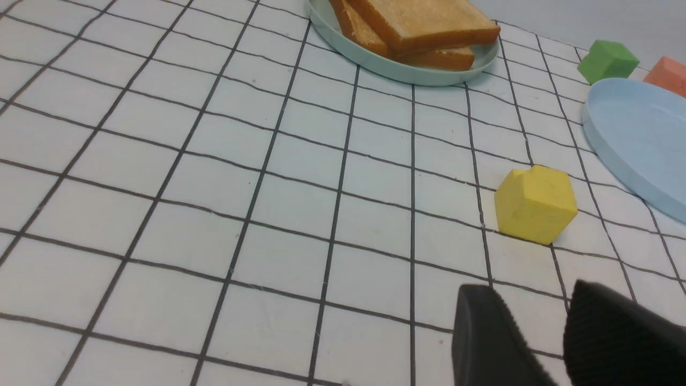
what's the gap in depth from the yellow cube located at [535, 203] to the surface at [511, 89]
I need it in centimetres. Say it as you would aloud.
seventeen centimetres
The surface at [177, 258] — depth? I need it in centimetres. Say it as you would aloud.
twenty-four centimetres
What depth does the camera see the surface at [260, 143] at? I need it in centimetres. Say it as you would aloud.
thirty-one centimetres
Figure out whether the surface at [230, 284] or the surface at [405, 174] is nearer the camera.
the surface at [230, 284]
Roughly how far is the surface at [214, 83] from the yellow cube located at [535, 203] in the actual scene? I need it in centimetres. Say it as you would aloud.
twenty-three centimetres
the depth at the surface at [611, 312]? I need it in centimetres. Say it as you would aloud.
ten centimetres
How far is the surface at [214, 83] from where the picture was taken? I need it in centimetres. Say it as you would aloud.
thirty-four centimetres
